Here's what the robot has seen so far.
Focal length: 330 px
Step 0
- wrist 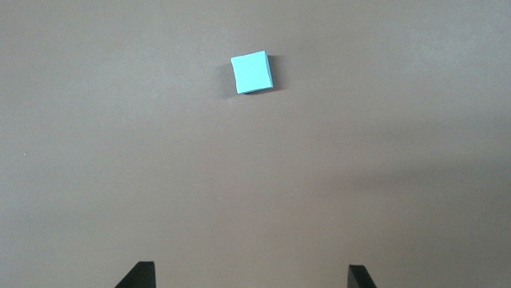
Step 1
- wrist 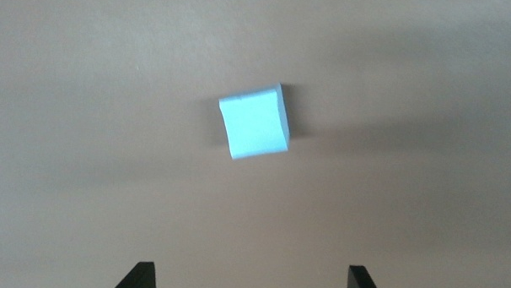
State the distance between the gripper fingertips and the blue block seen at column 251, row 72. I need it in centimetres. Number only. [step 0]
43.0

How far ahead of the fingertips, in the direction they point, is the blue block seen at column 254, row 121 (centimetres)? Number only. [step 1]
16.1

